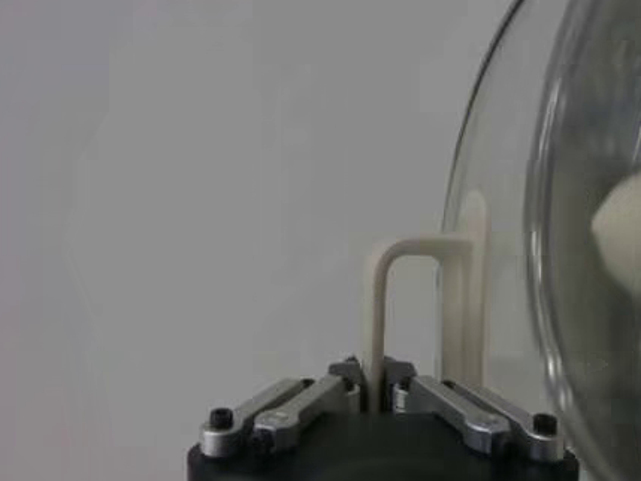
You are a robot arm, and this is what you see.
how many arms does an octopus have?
An octopus has eight arms.
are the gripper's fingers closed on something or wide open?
They're closed around the lower end of the off-white bent part.
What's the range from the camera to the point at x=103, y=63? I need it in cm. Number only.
55.5
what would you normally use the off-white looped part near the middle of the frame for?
Holding or hanging something, like a handle or hook.
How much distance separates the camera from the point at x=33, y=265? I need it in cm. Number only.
55.0
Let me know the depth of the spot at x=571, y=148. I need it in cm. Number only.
30.6
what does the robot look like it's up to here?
It seems to be gripping an off-white hook or handle next to a round clear object, maybe to move it.
